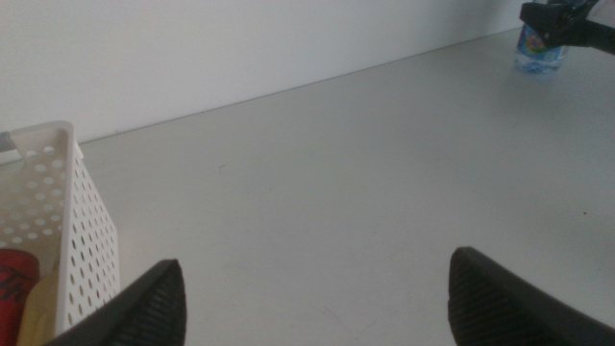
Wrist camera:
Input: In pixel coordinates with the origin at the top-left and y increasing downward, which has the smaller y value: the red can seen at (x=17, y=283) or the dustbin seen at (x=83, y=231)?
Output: the dustbin
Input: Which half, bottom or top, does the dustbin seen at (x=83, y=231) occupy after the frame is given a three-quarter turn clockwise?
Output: bottom
